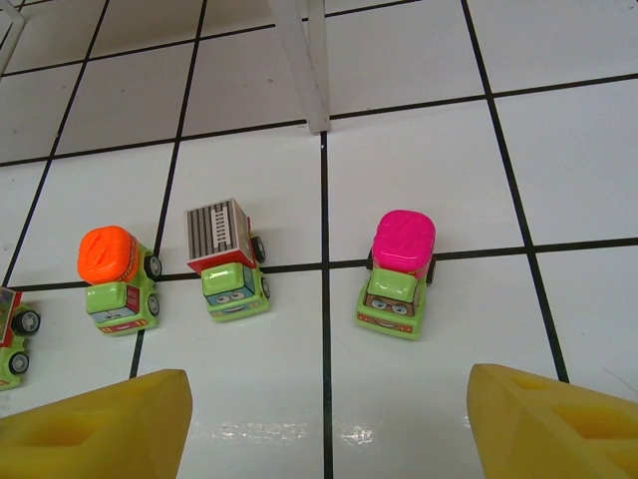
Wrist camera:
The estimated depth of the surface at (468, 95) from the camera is 23.5 cm.
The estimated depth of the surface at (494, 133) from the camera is 22.0 cm.
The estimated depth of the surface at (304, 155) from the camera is 23.9 cm.
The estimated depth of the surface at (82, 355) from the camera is 20.9 cm.
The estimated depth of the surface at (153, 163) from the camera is 26.0 cm.
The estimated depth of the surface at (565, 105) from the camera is 21.9 cm.
